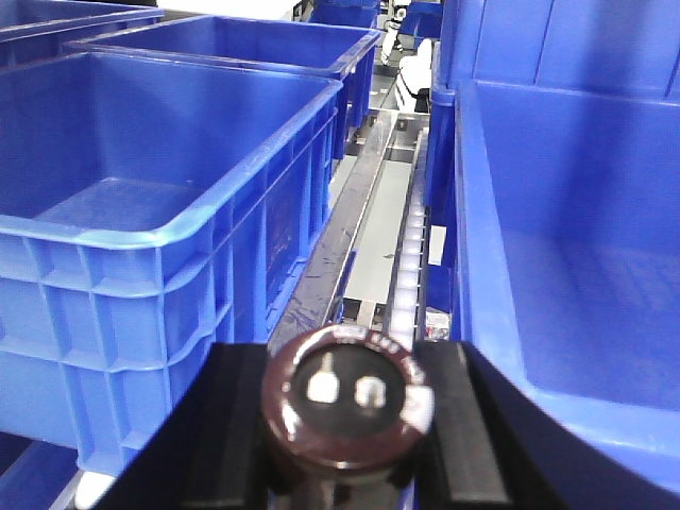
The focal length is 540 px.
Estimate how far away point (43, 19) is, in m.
0.98
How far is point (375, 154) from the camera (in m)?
0.84
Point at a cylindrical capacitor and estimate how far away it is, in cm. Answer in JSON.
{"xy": [347, 398], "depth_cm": 8.7}
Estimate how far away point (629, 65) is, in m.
0.52
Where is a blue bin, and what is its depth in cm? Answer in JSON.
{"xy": [164, 190], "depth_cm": 66.3}
